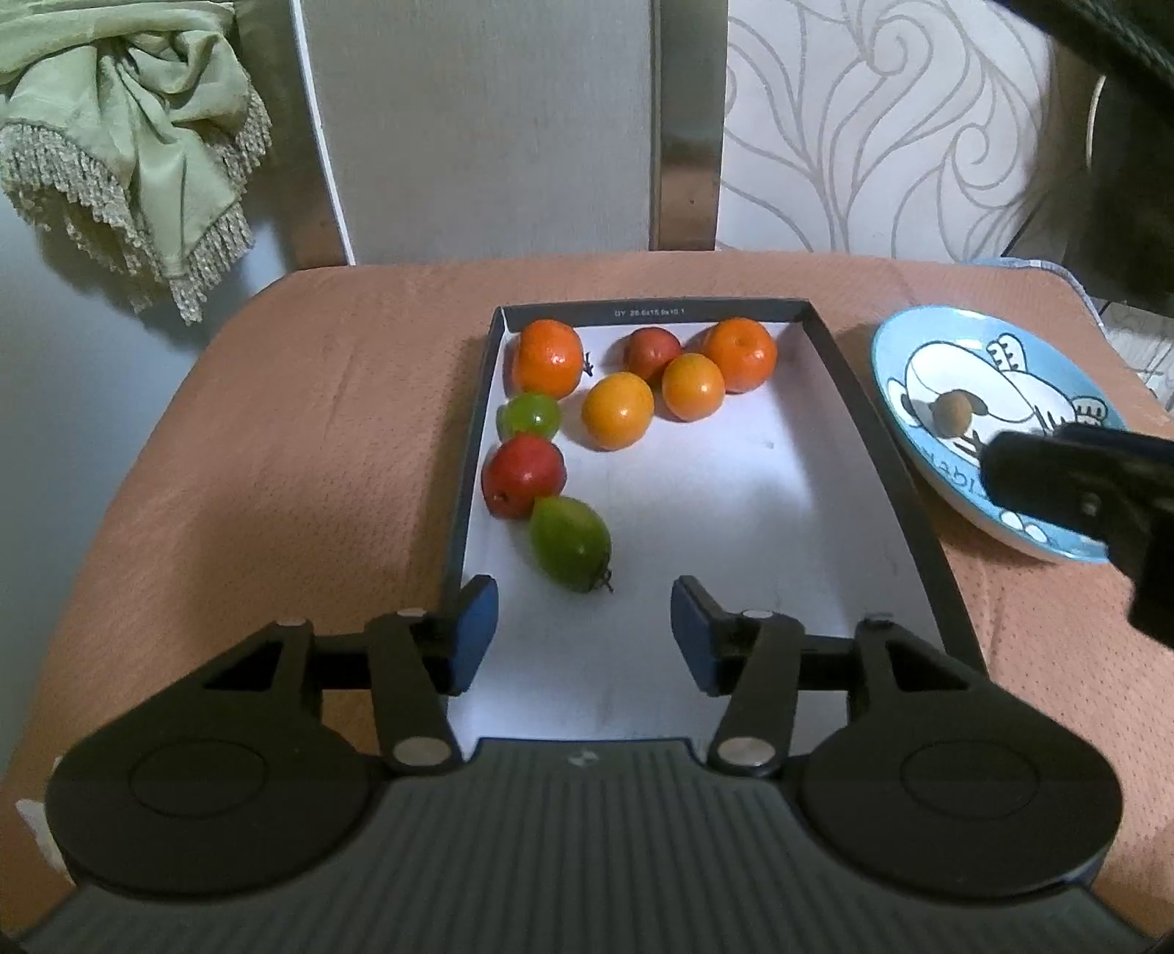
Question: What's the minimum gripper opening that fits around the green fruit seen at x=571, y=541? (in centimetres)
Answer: 3.0 centimetres.

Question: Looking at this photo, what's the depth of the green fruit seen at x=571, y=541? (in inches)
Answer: 7.9 inches.

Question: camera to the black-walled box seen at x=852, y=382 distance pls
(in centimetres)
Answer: 24.0 centimetres.

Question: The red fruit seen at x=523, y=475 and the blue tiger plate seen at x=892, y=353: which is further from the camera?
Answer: The blue tiger plate.

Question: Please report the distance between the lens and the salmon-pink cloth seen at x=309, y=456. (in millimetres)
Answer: 271 millimetres.

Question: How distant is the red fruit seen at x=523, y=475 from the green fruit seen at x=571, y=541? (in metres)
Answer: 0.036 metres.

